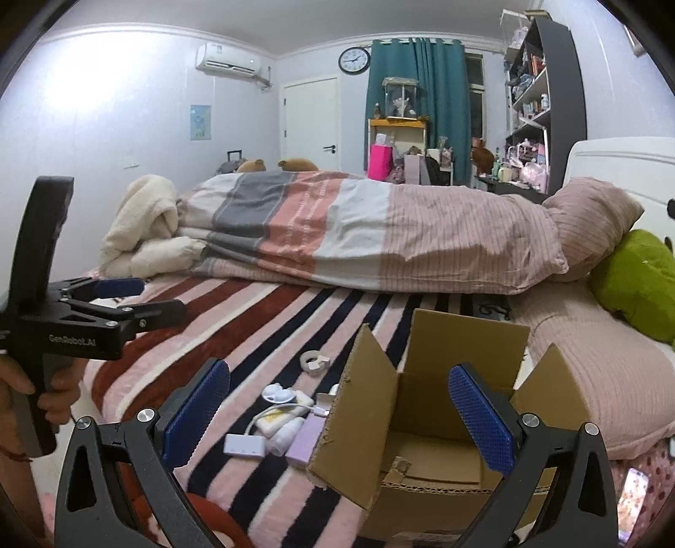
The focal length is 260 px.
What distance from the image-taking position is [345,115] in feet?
8.695

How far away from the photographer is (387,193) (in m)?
0.682

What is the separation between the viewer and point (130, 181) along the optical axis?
1.557 metres

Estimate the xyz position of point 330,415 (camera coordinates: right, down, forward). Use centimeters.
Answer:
(-0.4, 7.5, 14.1)

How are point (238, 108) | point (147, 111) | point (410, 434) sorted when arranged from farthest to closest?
point (238, 108) > point (147, 111) > point (410, 434)

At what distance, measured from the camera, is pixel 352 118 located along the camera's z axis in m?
2.641

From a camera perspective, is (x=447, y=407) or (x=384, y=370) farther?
(x=447, y=407)

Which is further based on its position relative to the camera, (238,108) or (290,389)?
(238,108)

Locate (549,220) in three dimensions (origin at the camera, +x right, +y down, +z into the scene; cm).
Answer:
(46.1, -14.6, 40.6)

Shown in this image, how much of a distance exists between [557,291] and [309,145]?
129.94 inches

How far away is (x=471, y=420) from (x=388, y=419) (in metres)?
0.138

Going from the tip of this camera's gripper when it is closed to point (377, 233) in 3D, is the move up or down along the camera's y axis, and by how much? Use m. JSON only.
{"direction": "up", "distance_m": 0.161}

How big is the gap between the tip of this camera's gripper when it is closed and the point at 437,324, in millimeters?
147

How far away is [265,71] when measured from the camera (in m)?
2.428

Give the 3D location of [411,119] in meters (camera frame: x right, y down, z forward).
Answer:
(0.769, -1.729, 2.187)

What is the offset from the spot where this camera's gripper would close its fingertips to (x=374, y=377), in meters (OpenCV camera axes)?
(0.031, 0.039, 0.078)

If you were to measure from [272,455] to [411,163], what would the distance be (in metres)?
2.638

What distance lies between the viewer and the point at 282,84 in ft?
8.897

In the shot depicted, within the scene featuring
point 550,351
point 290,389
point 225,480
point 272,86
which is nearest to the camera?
point 550,351

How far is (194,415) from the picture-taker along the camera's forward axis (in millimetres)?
77

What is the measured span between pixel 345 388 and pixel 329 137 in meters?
3.333

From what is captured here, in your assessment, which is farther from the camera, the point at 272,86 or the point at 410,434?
the point at 272,86

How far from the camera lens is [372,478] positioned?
5.86 inches

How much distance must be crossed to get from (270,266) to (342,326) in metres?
0.264

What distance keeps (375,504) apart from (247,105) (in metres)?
3.463

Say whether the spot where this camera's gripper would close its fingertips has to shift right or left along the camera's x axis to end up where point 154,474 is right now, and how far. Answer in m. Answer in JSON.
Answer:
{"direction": "left", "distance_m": 0.047}

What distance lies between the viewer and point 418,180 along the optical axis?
7.677 ft
